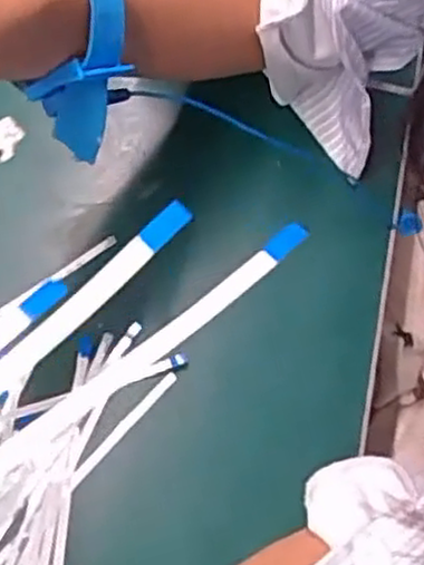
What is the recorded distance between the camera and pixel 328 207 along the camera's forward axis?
0.429 m

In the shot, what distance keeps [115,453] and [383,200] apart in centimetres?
18.5

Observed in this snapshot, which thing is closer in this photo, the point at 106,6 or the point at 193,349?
the point at 106,6

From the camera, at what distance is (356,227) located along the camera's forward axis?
16.85 inches

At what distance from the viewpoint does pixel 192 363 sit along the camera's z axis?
0.396 meters

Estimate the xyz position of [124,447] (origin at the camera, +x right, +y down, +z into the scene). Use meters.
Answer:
(-0.040, 0.073, 0.388)

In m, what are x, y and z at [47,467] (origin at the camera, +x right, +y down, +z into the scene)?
(-0.074, 0.080, 0.380)

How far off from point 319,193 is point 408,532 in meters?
0.195

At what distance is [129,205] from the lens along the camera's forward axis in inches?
16.64

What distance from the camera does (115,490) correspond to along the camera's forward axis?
15.16 inches

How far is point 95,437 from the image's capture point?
1.263 feet

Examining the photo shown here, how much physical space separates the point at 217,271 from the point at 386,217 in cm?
9.5

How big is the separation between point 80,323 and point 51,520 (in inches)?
3.40

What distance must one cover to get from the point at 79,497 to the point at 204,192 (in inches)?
6.22

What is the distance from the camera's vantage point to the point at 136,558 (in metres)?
0.383

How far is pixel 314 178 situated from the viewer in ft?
1.410

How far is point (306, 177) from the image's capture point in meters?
0.430

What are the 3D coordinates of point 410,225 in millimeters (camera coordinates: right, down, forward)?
(106, -32, 434)
